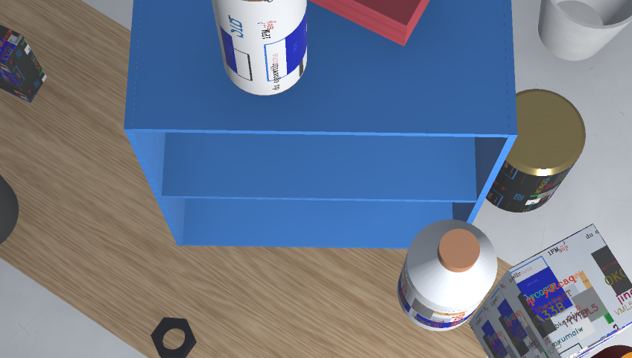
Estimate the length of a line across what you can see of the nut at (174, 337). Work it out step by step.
Real size ≈ 3.2 cm
Opposite edges: (155, 346), (191, 330)
Size in pixels = √((191 − 155)² + (346 − 330)²) = 39 px
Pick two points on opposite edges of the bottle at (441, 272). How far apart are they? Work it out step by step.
Real size ≈ 6.7 cm
Opposite edges: (408, 249), (481, 300)
Size in pixels = √((481 − 408)² + (300 − 249)²) = 89 px
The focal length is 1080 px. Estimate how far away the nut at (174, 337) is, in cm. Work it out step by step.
Depth = focal length × real size / size in pixels = 1080 × 3.2 / 39 = 88.6 cm
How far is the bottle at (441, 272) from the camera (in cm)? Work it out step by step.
Depth = focal length × real size / size in pixels = 1080 × 6.7 / 89 = 81.3 cm
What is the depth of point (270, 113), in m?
0.676
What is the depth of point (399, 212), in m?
0.945
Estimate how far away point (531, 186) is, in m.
0.878
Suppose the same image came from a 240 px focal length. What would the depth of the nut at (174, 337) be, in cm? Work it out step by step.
Depth = focal length × real size / size in pixels = 240 × 3.2 / 39 = 19.7 cm
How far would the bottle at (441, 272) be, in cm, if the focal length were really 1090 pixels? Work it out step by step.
Depth = focal length × real size / size in pixels = 1090 × 6.7 / 89 = 82.1 cm
